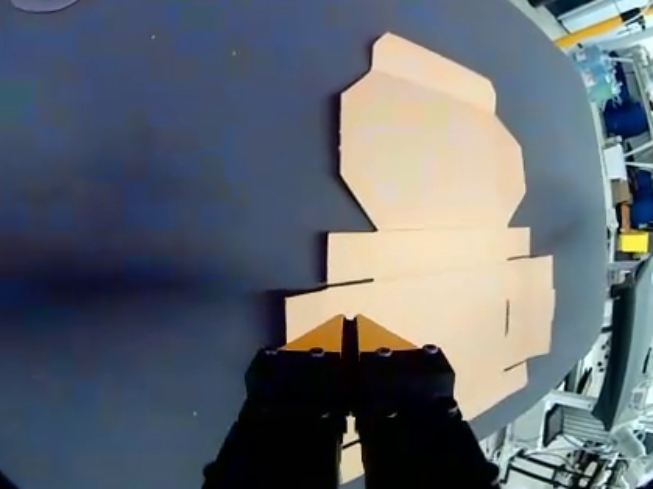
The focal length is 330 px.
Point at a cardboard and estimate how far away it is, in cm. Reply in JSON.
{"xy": [360, 256], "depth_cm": 23.9}
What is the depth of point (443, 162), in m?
0.300
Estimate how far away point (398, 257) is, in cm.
25.8
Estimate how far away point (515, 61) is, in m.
0.429
